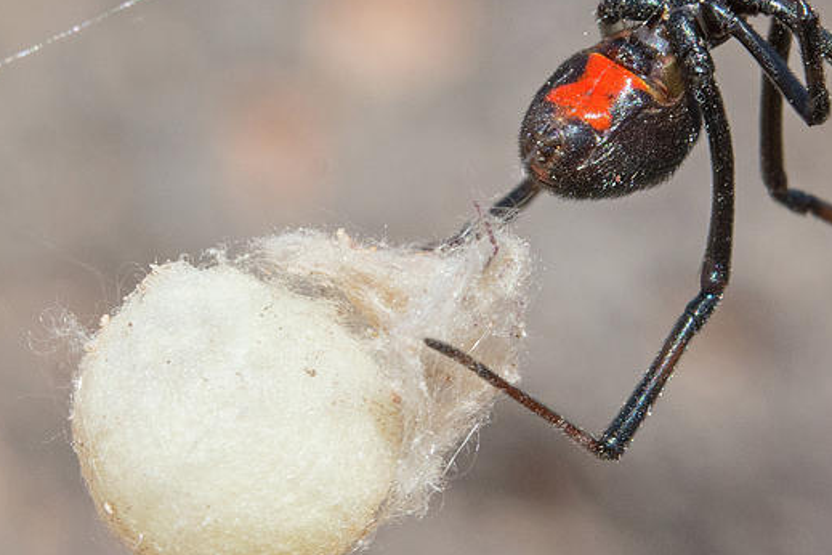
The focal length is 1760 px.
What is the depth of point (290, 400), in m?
0.066
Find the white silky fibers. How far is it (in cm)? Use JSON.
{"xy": [289, 398], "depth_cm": 6.6}
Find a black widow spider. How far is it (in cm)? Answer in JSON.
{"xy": [677, 76], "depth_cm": 8.1}
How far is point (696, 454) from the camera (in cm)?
11.2
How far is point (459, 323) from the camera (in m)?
0.073
